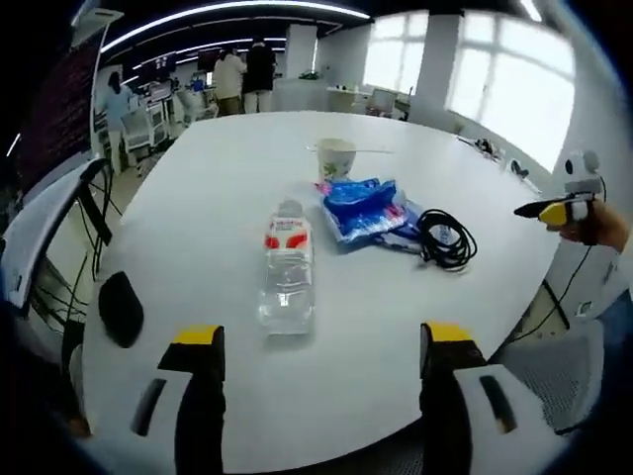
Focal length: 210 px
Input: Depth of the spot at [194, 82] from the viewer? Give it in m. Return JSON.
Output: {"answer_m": 2.837}
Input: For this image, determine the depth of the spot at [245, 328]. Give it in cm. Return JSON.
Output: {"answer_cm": 18.6}
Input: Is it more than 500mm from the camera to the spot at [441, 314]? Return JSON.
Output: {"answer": false}
